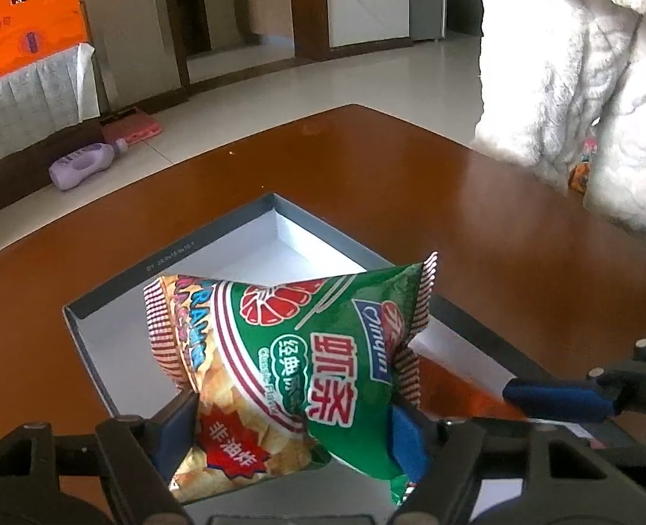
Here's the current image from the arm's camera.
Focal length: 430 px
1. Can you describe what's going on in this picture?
A two-fingered gripper is around a colourful snack bag over a shallow open box on a brown table, with a pale tiled floor behind.
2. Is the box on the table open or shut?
Open
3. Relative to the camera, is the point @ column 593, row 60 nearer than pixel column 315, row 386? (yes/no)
no
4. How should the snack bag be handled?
Gently, so it doesn't burst or crush
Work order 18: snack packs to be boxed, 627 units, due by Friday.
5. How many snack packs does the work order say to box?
627 units
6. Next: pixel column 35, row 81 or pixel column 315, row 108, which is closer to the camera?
pixel column 35, row 81
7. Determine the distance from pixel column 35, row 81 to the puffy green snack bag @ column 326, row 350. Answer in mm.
1701 millimetres
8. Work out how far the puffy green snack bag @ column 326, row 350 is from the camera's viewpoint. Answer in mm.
120 millimetres
